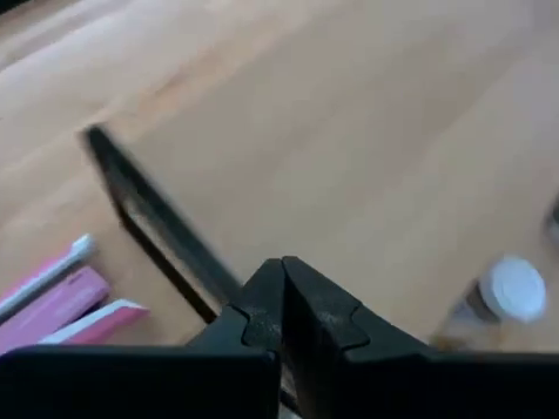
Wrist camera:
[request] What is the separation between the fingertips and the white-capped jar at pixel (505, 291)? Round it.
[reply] 25 centimetres
